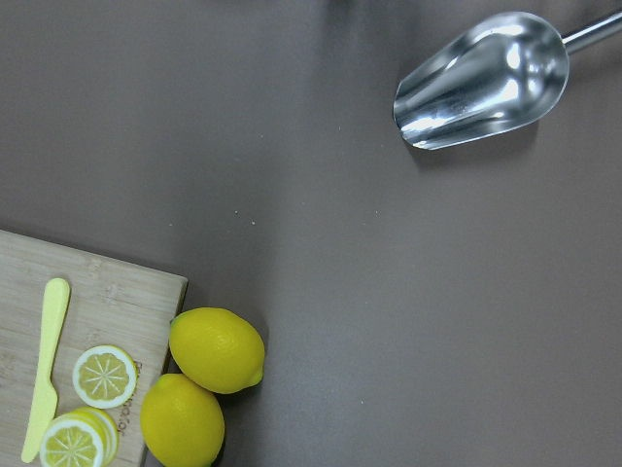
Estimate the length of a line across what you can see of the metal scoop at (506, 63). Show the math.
Actual span ≈ 10.0 cm
Edge pixels: (481, 22), (539, 118)
Span in the image = √((539 - 481)² + (118 - 22)²) = 112 px
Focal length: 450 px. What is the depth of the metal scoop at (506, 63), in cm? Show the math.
Distance from the camera = focal length · actual span / span in the image = 450 · 10.0 / 112 = 40.2 cm
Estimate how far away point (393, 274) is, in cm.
43.3
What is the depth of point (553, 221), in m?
0.43
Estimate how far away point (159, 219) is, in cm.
43.6
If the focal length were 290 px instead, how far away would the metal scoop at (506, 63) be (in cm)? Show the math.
Distance from the camera = focal length · actual span / span in the image = 290 · 10.0 / 112 = 25.9 cm
